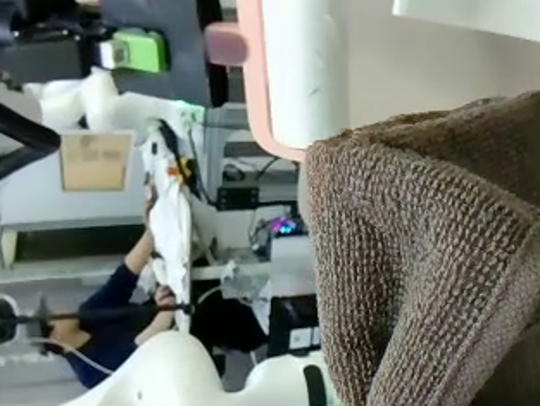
Operator: From the camera, how far is the point at (261, 42)?
A: 1.1 ft B: 1.9 ft C: 3.1 ft
Robot: A
Operator: From the camera, how far is the point at (537, 52)?
A: 1.4 ft B: 2.3 ft C: 3.8 ft
Robot: A
Operator: From the camera, how far is the point at (238, 120)?
A: 3.4 ft B: 7.0 ft C: 1.6 ft D: 14.5 ft
Robot: B
Operator: From the camera, how far is the point at (149, 285)?
A: 9.3 ft B: 6.2 ft C: 4.1 ft
Robot: A
Operator: From the camera, how far is the point at (71, 227)?
A: 19.8 ft B: 9.5 ft
Robot: A
Operator: From the camera, how far is the point at (11, 222)?
A: 19.6 ft B: 10.3 ft C: 5.4 ft
Robot: A
